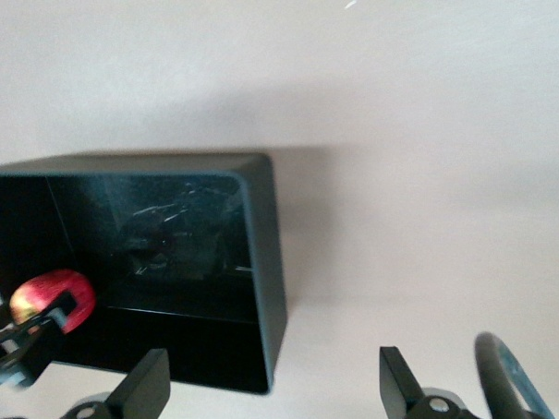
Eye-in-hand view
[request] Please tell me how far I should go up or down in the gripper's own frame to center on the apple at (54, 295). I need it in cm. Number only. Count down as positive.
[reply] 5.3
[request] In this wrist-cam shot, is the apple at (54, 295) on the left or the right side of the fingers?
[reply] left
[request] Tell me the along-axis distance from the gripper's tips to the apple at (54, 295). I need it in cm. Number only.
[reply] 24.6
